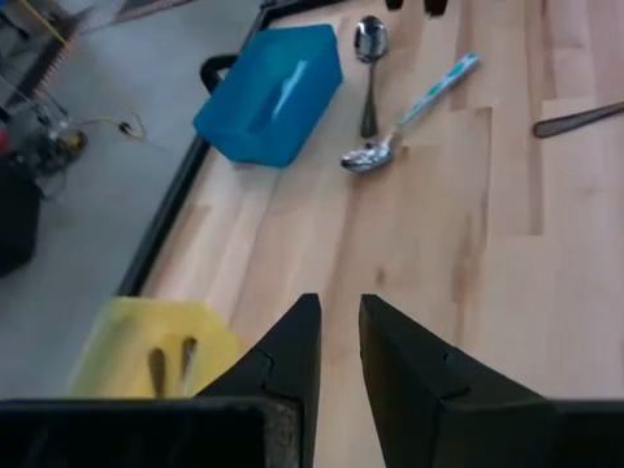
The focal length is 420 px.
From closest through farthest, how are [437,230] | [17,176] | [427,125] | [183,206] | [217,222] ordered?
[437,230] < [427,125] < [217,222] < [183,206] < [17,176]

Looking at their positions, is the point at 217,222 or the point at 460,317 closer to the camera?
the point at 460,317

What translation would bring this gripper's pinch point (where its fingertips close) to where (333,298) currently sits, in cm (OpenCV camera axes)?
(1.2, 3.8, 27.1)

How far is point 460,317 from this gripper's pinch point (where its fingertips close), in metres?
0.248

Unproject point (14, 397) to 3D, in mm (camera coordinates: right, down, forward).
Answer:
(-1200, 659, 1647)

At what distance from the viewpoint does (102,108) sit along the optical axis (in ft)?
9.162

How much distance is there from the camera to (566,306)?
30.4 cm

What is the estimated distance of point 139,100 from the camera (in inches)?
104.09

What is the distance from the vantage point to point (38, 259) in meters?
2.125

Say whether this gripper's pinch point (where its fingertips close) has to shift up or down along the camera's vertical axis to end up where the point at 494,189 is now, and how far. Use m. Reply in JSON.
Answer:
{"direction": "up", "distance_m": 0.060}

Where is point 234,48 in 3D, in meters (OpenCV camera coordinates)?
(-0.465, -1.112, 2.519)

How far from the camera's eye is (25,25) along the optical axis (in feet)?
13.388

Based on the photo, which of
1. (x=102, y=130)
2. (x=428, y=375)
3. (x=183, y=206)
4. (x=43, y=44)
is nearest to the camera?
(x=428, y=375)

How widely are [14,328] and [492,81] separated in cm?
221.1

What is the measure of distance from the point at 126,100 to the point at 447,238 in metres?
2.835

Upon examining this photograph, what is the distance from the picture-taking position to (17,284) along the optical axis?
2.079 m

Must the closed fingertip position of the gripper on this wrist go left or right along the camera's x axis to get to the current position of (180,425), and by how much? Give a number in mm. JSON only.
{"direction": "left", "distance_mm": 18}

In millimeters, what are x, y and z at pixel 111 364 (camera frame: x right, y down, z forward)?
(-191, 124, 392)

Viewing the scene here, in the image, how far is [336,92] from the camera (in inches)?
21.38

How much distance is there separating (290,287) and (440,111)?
0.248 meters

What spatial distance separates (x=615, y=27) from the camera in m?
0.426

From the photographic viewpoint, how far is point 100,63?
3216mm

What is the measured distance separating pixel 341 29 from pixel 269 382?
643 millimetres

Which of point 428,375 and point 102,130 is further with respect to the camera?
point 102,130

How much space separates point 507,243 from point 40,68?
429.7 centimetres

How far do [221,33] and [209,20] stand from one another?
25.3cm

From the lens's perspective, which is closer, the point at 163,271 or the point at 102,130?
the point at 163,271
